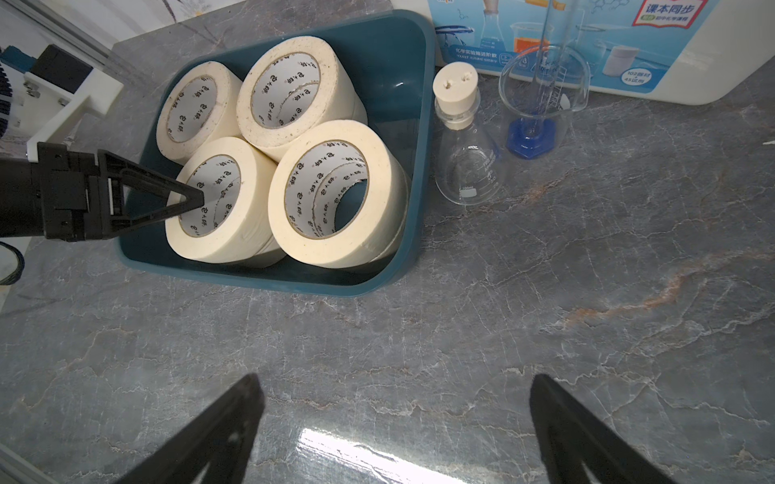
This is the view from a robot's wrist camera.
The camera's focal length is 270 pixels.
If the gripper shifted slightly left, as seen from its camera, would its distance to the tape become larger or smaller?
smaller

If a perception system reported the tape's side relative to the gripper in the camera view without error, which side would it report, right or left?
left

